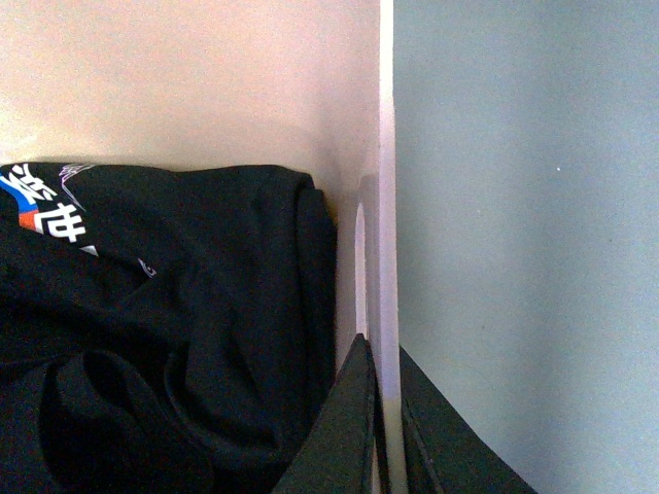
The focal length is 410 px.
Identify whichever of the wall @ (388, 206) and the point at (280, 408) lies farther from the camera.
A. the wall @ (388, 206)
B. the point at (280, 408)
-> B
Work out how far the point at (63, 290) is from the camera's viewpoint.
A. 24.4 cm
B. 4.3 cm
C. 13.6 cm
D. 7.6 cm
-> A
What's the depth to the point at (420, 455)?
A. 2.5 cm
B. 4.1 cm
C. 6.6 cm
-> C
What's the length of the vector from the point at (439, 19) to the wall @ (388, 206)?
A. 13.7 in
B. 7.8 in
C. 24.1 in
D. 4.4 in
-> A
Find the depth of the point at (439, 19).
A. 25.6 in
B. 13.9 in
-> B
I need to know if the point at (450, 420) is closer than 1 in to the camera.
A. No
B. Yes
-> A
